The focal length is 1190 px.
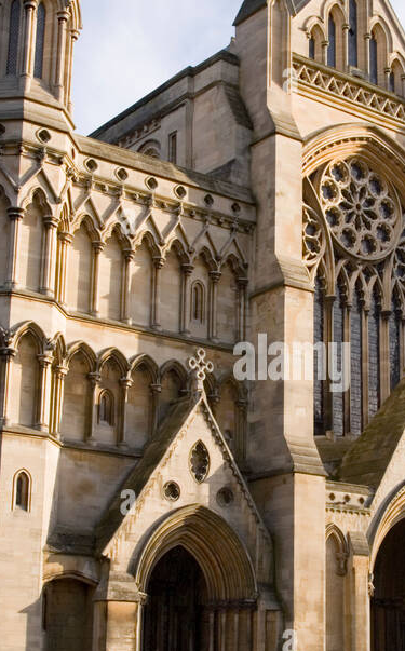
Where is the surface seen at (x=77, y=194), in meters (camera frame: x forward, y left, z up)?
(30.52, 3.12, 3.25)

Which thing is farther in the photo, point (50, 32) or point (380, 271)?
point (380, 271)

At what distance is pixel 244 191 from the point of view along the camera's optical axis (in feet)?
111

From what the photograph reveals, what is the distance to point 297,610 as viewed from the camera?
28.4 metres

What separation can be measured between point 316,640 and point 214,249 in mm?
10875

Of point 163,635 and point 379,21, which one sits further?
point 379,21

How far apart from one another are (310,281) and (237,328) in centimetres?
240

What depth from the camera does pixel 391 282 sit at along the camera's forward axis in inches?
1482

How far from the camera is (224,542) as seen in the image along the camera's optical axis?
28871 mm

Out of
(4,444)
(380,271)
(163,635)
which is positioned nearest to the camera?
(4,444)

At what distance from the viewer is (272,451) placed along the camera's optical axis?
30389 millimetres

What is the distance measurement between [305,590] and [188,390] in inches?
232

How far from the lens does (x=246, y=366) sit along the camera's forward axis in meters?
32.2

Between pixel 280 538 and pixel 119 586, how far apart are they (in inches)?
193

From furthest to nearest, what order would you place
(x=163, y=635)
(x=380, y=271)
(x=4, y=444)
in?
1. (x=380, y=271)
2. (x=163, y=635)
3. (x=4, y=444)

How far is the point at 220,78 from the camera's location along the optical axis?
1389 inches

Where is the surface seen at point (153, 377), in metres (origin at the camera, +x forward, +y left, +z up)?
(30.88, 1.24, -1.34)

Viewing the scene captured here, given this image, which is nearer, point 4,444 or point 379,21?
point 4,444

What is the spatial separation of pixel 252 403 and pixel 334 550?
4553 millimetres

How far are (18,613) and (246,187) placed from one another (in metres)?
14.1

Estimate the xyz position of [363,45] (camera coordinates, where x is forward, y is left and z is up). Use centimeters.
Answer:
(4073, -545, 942)

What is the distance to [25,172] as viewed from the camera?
1128 inches

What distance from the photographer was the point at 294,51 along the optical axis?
3714 cm
